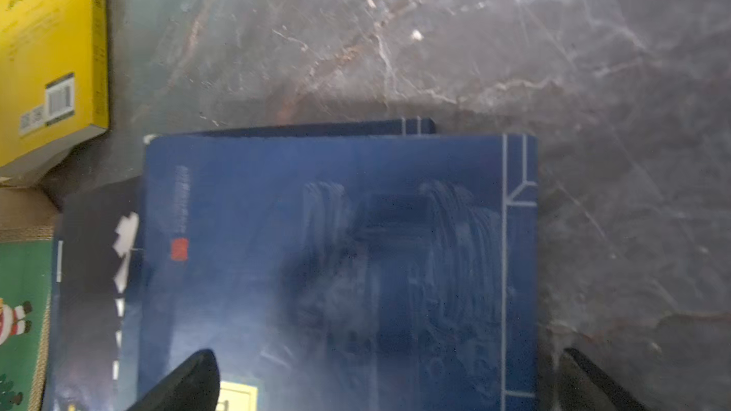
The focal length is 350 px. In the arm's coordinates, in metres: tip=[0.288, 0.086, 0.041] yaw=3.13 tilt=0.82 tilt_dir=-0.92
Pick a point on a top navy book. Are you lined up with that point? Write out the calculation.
Top navy book: pixel (341, 259)
Spot straight below the gripper: (438, 349)
Gap right in the picture ≈ -0.014 m
Gap up in the picture ≈ 0.030 m
Picture right, in the arm's axes = (cos(yaw), sin(yaw)) = (cos(3.13), sin(3.13)) = (-1.000, 0.012)
Picture up, in the arm's axes = (-sin(yaw), cos(yaw)) = (-0.012, -1.000)
Move = gap right * picture right + gap up * picture up = -0.014 * (-1.000, 0.012) + 0.030 * (-0.012, -1.000) = (0.014, -0.030) m
Goal = tip + move = (0.288, 0.086) + (0.014, -0.030) = (0.302, 0.056) m
Distance to move = sqrt(0.014^2 + (-0.030)^2) = 0.033 m
Lined up (within 0.02 m)? 0.033 >= 0.02, so no
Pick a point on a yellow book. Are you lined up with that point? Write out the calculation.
Yellow book: pixel (48, 89)
Spot straight below the gripper: (438, 349)
Gap right in the picture ≈ -0.356 m
Gap up in the picture ≈ 0.152 m
Picture right, in the arm's axes = (cos(yaw), sin(yaw)) = (cos(3.13), sin(3.13)) = (-1.000, 0.012)
Picture up, in the arm's axes = (-sin(yaw), cos(yaw)) = (-0.012, -1.000)
Move = gap right * picture right + gap up * picture up = -0.356 * (-1.000, 0.012) + 0.152 * (-0.012, -1.000) = (0.354, -0.156) m
Goal = tip + move = (0.288, 0.086) + (0.354, -0.156) = (0.642, -0.070) m
Distance to move = sqrt(0.354^2 + (-0.156)^2) = 0.387 m
Lined up (within 0.02 m)? 0.387 >= 0.02, so no
